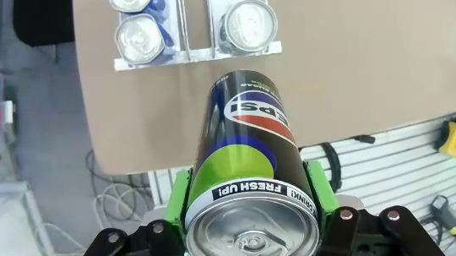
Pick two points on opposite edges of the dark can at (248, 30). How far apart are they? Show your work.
Physical size ≈ 5.5 cm
Opposite edges: (248, 0), (248, 54)
Size in pixels = 54 - 0 = 54 px
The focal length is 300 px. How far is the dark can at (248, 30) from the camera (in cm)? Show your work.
Depth = focal length * physical size / size in pixels = 300 * 5.5 / 54 = 30.6 cm
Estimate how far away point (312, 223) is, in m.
0.105
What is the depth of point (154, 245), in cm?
9.1
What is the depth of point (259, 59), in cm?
45.5
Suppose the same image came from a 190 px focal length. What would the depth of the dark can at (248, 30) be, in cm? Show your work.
Depth = focal length * physical size / size in pixels = 190 * 5.5 / 54 = 19.4 cm
